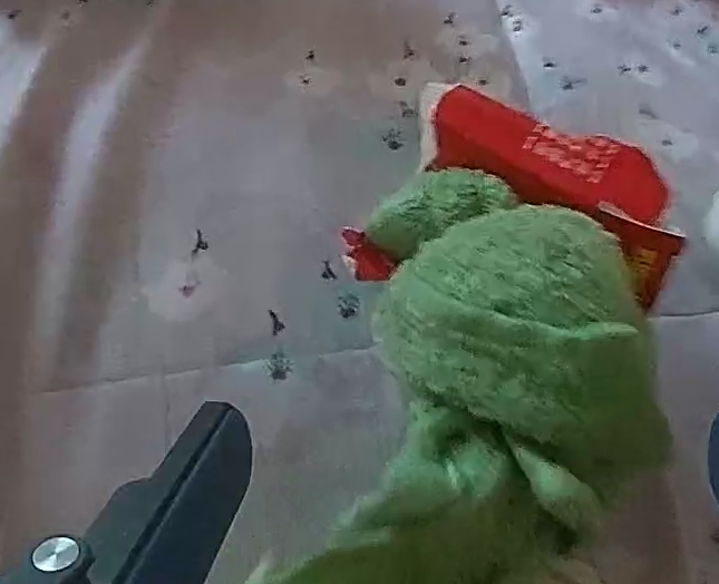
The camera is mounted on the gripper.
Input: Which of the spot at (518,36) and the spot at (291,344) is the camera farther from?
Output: the spot at (518,36)
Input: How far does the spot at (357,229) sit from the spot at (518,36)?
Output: 4.8 inches
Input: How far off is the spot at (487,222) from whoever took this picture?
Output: 5.9 inches
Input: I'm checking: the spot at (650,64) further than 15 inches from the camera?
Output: nope
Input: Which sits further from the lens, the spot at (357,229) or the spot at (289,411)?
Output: the spot at (357,229)
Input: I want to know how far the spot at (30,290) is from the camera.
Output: 8.1 inches
